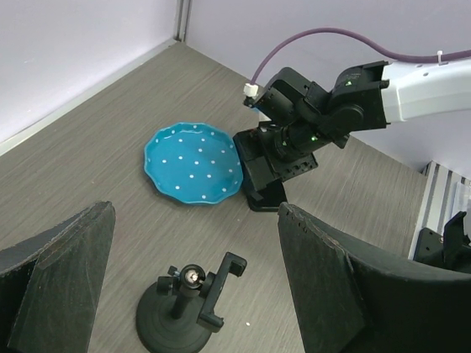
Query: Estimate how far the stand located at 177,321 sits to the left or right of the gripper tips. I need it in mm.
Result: Left 32 mm.
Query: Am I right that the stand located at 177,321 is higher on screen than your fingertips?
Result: No.
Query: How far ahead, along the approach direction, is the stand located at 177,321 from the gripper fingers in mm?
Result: Around 45 mm.
